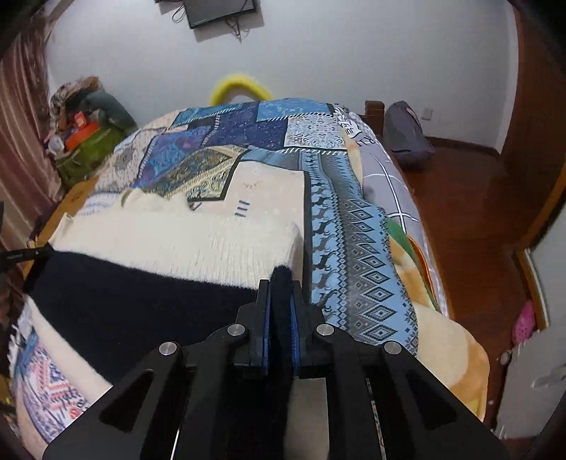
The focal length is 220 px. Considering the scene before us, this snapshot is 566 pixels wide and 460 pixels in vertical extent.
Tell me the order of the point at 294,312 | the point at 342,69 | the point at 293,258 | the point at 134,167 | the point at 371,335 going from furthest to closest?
the point at 342,69 → the point at 134,167 → the point at 293,258 → the point at 371,335 → the point at 294,312

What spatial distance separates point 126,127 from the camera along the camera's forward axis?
124.6cm

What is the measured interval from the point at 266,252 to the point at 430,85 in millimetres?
1627

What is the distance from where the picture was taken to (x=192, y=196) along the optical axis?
25.6 centimetres

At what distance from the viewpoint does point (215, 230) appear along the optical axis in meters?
0.192

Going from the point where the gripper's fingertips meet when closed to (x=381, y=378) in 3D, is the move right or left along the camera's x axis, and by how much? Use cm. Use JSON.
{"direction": "right", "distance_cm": 3.5}

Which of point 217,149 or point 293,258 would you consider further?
point 217,149

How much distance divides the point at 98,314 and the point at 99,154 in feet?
5.193

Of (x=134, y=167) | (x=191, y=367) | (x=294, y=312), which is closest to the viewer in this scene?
(x=191, y=367)

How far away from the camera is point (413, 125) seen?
984 mm

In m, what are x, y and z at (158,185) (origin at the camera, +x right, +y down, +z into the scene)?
(-0.182, -0.076, 0.298)

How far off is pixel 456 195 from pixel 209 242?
1341mm

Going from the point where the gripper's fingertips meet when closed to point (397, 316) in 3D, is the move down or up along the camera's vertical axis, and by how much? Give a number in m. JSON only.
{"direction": "down", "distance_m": 0.025}

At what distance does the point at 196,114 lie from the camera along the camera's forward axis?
0.613m

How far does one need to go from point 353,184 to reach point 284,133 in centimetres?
22.6

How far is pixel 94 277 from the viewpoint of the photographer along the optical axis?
16.8 cm

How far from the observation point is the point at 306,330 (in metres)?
0.081

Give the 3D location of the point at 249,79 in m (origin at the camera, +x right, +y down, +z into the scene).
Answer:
(-0.166, -0.953, 1.087)

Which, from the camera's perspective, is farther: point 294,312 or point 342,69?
point 342,69

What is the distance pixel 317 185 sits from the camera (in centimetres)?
22.9

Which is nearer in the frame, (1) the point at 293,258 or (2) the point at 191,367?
(2) the point at 191,367

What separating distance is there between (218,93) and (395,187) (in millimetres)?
1295

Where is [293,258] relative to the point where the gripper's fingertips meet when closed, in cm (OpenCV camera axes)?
(1.2, -1.8, 4.0)

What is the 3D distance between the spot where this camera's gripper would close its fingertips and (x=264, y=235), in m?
0.066

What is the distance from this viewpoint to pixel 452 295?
619 mm

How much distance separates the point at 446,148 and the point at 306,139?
153.5 centimetres

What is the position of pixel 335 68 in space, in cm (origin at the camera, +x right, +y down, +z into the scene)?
(35.4, -99.4, 99.1)
